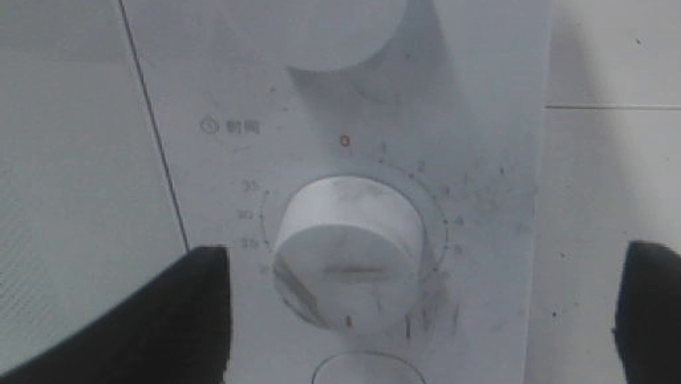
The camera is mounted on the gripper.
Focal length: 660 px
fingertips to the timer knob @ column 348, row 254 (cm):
3.8
